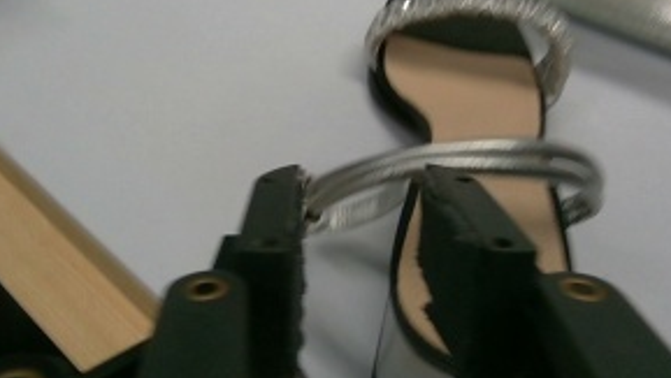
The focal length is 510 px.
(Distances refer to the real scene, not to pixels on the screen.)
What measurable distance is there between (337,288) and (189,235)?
0.068 metres

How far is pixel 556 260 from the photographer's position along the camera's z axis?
0.587ft

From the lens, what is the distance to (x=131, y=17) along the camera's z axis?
312mm

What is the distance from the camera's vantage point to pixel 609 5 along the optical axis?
31.2cm

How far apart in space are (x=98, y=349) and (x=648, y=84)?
295mm

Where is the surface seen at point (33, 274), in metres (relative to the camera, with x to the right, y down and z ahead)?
(-0.129, 0.037, 0.211)

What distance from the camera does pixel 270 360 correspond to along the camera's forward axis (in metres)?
0.081

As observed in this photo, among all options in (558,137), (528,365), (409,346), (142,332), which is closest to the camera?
(528,365)

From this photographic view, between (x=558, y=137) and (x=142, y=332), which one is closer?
(x=142, y=332)

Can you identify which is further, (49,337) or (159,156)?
(159,156)

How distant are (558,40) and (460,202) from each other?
0.176 metres

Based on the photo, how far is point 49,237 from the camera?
222 mm

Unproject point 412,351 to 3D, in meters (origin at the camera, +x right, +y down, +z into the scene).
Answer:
(0.022, 0.047, 0.149)

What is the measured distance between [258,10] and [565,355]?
0.296 metres

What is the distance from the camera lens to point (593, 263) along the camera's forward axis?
208 mm

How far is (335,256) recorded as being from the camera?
20.9 cm

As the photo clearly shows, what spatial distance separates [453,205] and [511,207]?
0.113 meters

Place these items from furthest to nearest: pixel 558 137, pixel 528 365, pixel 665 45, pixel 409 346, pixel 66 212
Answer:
pixel 665 45, pixel 558 137, pixel 66 212, pixel 409 346, pixel 528 365

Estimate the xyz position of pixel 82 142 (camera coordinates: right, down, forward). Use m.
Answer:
(-0.127, -0.023, 0.248)

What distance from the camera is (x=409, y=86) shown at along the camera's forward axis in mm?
239

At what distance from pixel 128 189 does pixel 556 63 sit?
208mm

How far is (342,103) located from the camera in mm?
264

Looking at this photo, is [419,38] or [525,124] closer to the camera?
[525,124]
